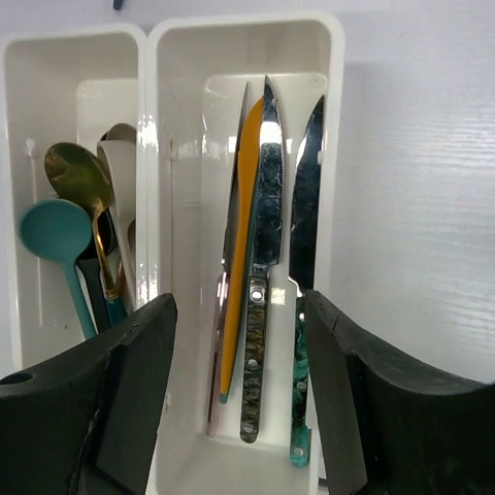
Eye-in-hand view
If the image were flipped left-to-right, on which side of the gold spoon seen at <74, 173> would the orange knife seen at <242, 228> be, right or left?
left

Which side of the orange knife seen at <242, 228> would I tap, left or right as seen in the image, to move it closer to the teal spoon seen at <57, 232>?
right

